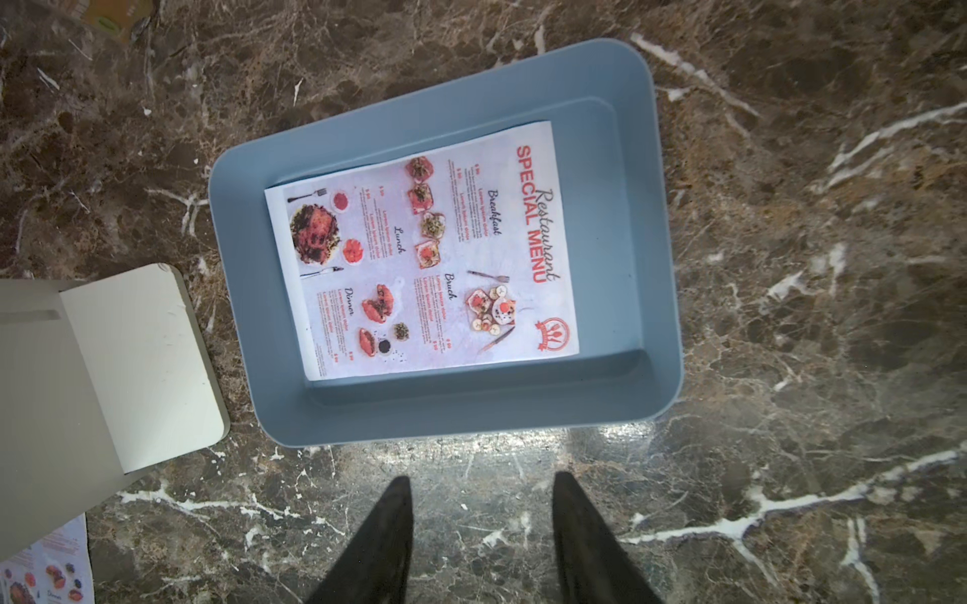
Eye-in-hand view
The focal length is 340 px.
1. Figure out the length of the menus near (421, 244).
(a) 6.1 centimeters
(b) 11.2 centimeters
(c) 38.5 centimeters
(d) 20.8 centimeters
(d)
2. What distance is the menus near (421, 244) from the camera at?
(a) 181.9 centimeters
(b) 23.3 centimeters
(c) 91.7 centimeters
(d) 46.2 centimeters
(b)
